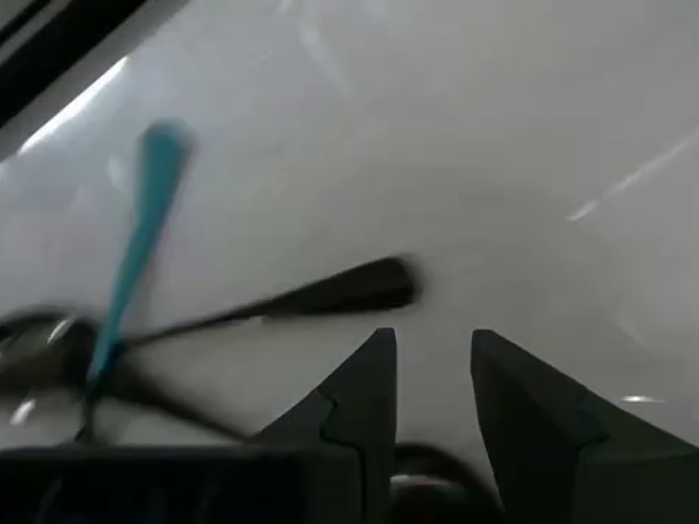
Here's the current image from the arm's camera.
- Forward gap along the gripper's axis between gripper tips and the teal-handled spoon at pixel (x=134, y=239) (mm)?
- 80 mm
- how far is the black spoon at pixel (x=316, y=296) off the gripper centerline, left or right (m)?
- Left by 0.037 m
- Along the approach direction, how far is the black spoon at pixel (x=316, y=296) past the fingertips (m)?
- 0.055 m
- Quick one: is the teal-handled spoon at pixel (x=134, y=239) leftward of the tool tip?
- Yes
